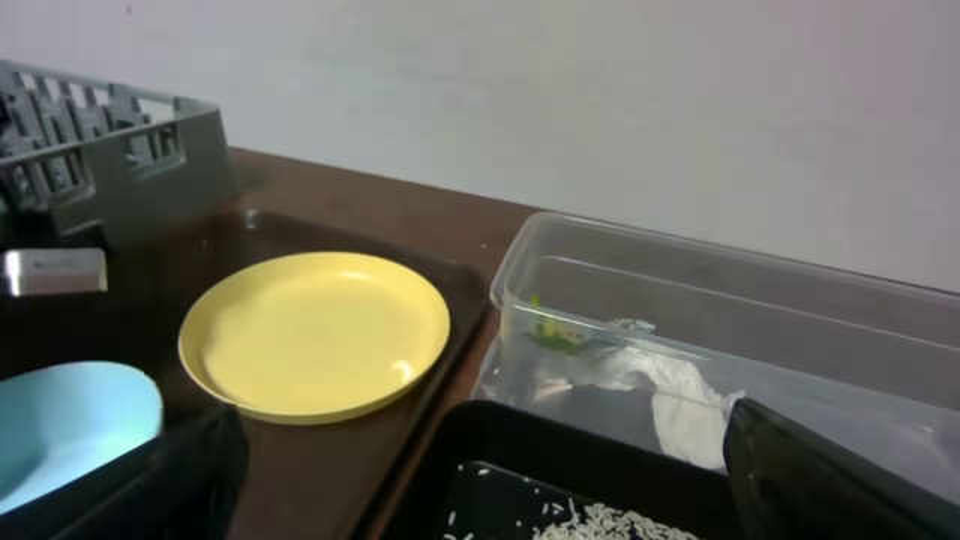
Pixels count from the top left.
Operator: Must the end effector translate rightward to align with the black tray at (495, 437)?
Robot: Yes
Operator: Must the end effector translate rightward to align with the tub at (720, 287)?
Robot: Yes
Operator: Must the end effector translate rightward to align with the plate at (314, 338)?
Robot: No
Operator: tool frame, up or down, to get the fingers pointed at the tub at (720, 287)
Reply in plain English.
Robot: To aim directly at the tub at (720, 287), the end effector must shift, in its own frame, down.
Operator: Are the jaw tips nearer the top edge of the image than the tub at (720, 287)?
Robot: No.
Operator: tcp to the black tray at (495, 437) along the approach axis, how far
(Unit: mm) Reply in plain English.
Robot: Along the tool axis, the black tray at (495, 437) sits beyond the tool tip by 140 millimeters.
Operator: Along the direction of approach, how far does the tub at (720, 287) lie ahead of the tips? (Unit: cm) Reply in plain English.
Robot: The fingertips would come level with the tub at (720, 287) after a forward move of 24 centimeters.
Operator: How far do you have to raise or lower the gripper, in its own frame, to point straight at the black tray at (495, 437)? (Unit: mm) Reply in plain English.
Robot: For the arm to point straight at the black tray at (495, 437), its up/down shift in the end effector's frame is 131 millimeters down.
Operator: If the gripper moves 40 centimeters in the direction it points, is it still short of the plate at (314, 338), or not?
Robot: No
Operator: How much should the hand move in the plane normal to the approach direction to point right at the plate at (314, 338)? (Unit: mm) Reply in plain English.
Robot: In the gripper's own frame, pointing the fingers straight at the plate at (314, 338) calls for a shift of 121 millimeters left and 125 millimeters down.
